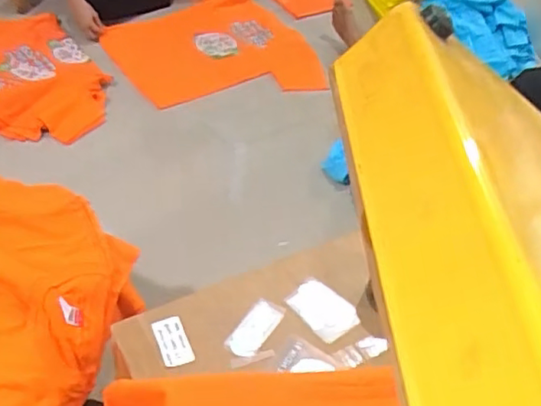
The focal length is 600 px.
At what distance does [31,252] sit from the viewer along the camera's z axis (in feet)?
2.835

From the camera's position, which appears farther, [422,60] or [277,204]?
[277,204]

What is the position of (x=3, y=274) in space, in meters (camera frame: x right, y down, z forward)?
(-0.379, 0.102, 0.837)

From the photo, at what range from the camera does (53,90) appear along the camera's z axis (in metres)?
1.626

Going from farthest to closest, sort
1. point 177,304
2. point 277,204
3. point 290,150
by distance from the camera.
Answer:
point 277,204
point 290,150
point 177,304

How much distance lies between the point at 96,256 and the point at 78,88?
87.6 cm

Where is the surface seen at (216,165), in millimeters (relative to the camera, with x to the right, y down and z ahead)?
(-194, -136, 2128)

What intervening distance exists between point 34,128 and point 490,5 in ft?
5.505

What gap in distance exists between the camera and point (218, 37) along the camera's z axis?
6.658 feet

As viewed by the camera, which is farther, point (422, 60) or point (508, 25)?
point (508, 25)

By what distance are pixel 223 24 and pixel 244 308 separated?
165.7cm

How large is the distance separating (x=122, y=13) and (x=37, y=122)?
0.747 m

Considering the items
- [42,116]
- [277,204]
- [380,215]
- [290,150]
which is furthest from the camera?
[277,204]

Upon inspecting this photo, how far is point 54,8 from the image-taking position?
193.9 cm

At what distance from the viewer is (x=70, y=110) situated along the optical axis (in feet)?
5.246

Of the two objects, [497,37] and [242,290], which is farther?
[497,37]

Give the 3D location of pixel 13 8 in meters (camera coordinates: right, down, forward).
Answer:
(-0.858, -0.648, 1.971)

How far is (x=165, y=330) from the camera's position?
0.697 m

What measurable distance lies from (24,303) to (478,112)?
76.8 centimetres

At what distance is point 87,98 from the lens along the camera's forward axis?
1.662 metres

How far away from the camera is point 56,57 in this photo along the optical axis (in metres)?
1.769

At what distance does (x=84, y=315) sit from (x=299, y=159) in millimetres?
1201

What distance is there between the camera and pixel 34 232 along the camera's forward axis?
881mm
